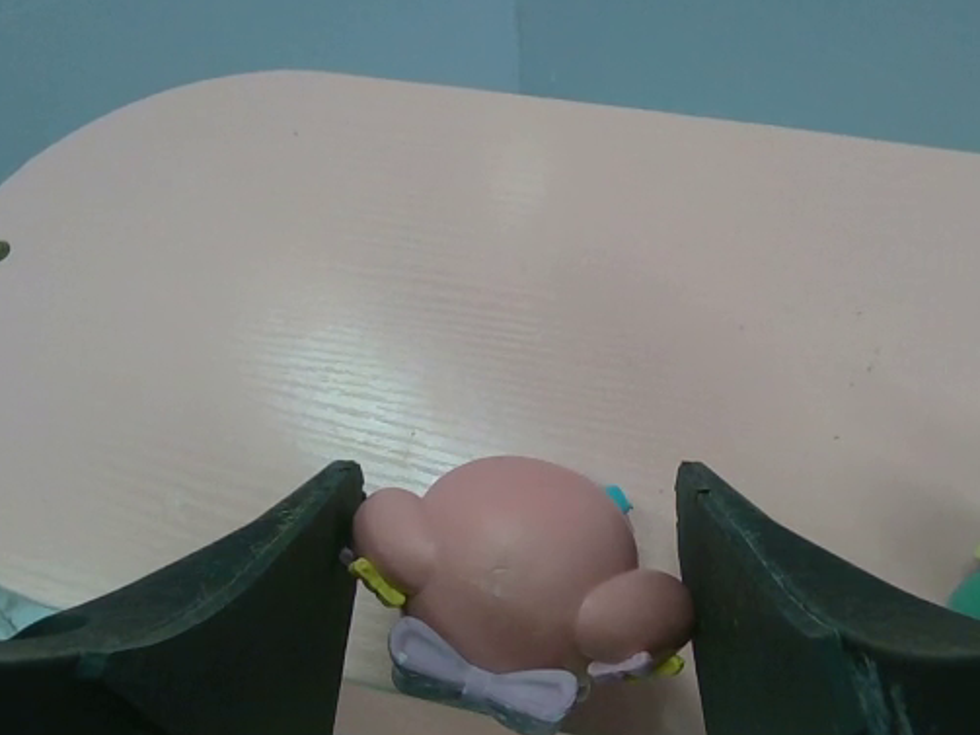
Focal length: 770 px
claw tip to the pink figurine at [511, 574] distance (inches):
1.2
range to the lilac bow at [540, 695] from gripper tips (inches):
1.7
